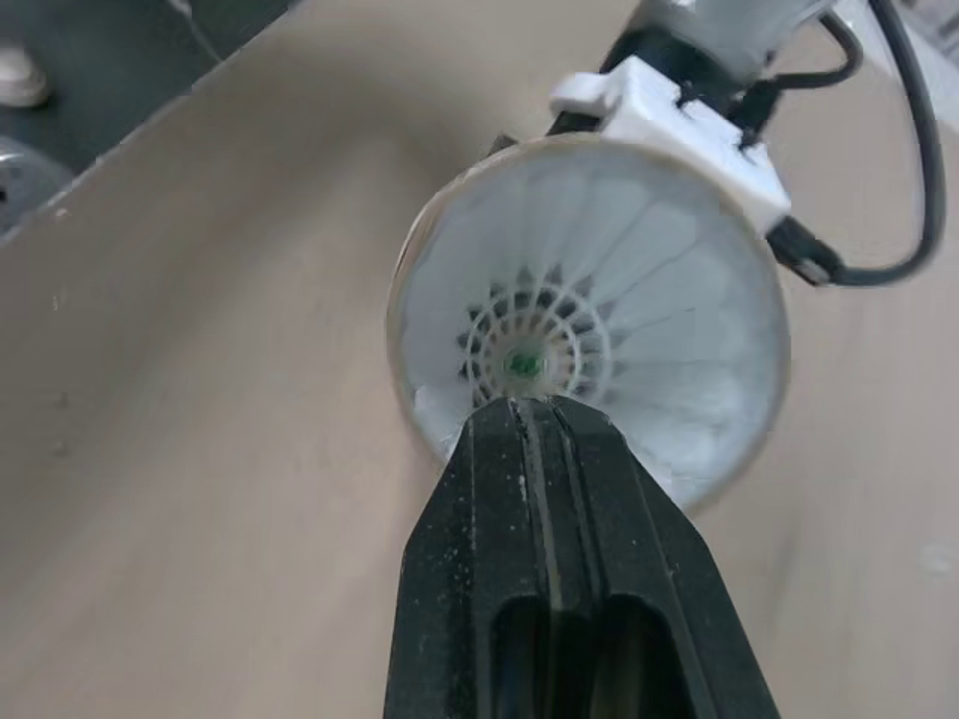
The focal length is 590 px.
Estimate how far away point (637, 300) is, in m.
0.130
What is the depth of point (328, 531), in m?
0.193
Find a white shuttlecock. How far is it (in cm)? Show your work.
Position in the image: (580, 268)
Edge pixels: (397, 275), (788, 351)
Apparent size = √((788 - 397)² + (351 - 275)²) = 398 px
Real size ≈ 8.1 cm
Distance from the camera = focal length · real size / apparent size = 590 · 8.1 / 398 = 12.0 cm
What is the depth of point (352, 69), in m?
0.261
